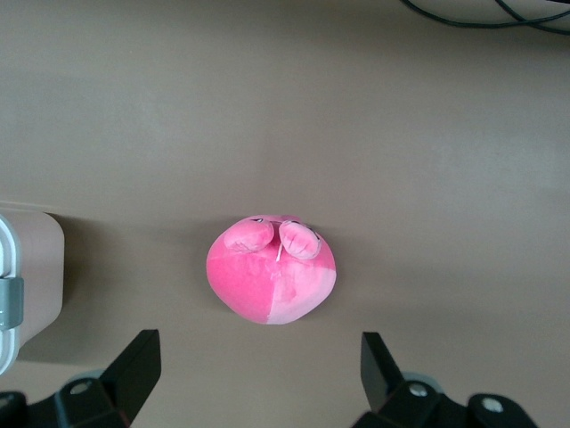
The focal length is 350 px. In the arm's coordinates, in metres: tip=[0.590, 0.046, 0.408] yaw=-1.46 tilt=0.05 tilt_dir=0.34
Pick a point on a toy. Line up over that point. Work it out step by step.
Toy: at (270, 267)
Going straight down, the gripper lands at: (278, 247)
Gap right in the picture ≈ -0.011 m
Gap up in the picture ≈ -0.024 m
Picture right, in the arm's axes = (cos(yaw), sin(yaw)) = (cos(-1.46), sin(-1.46)) = (0.111, -0.994)
Picture up, in the arm's axes = (-sin(yaw), cos(yaw)) = (0.994, 0.111)
Move = gap right × picture right + gap up × picture up = -0.011 × (0.111, -0.994) + (-0.024) × (0.994, 0.111) = (-0.025, 0.008) m
New position = tip + move = (0.590, 0.046) + (-0.025, 0.008) = (0.565, 0.054) m
Distance to move = √((-0.025)² + 0.008²) = 0.026 m
Lined up to begin with (within 0.02 m)? 0.026 ≥ 0.02, so no
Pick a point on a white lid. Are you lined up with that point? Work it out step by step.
White lid: at (9, 240)
Going straight down, the gripper lands at: (278, 247)
Gap right in the picture ≈ -0.337 m
Gap up in the picture ≈ 0.013 m
Picture right, in the arm's axes = (cos(yaw), sin(yaw)) = (cos(-1.46), sin(-1.46)) = (0.111, -0.994)
Picture up, in the arm's axes = (-sin(yaw), cos(yaw)) = (0.994, 0.111)
Move = gap right × picture right + gap up × picture up = -0.337 × (0.111, -0.994) + 0.013 × (0.994, 0.111) = (-0.024, 0.336) m
New position = tip + move = (0.590, 0.046) + (-0.024, 0.336) = (0.566, 0.382) m
Distance to move = √((-0.024)² + 0.336²) = 0.337 m
Lined up (within 0.02 m)? 0.337 ≥ 0.02, so no
